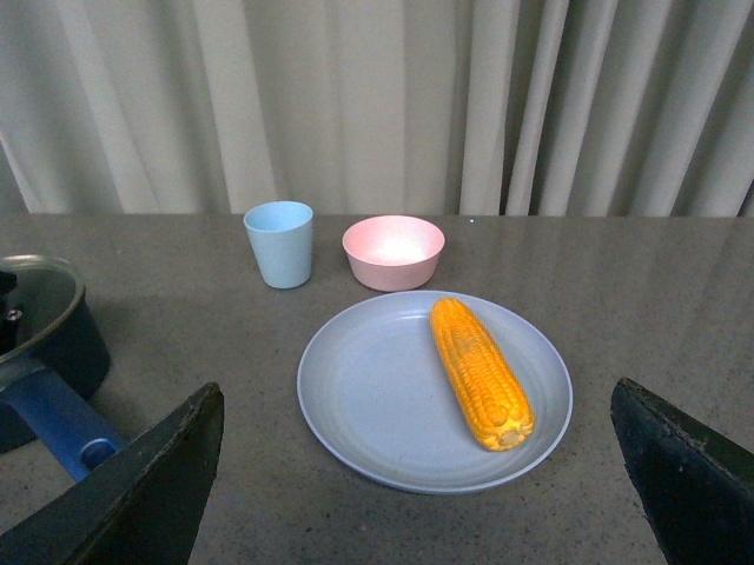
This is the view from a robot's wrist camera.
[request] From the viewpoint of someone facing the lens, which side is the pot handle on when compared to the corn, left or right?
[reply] right
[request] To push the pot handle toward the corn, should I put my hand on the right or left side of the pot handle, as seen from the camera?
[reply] left
